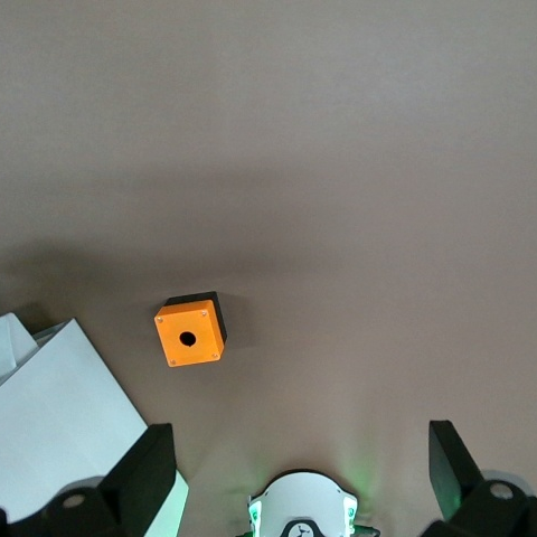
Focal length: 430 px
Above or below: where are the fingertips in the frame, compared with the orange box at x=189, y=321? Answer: below
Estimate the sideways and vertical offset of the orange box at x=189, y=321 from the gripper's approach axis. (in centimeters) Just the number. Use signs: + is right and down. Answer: [-17.1, 5.5]
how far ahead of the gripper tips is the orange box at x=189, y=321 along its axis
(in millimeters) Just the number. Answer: 403
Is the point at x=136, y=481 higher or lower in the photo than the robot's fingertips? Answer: lower
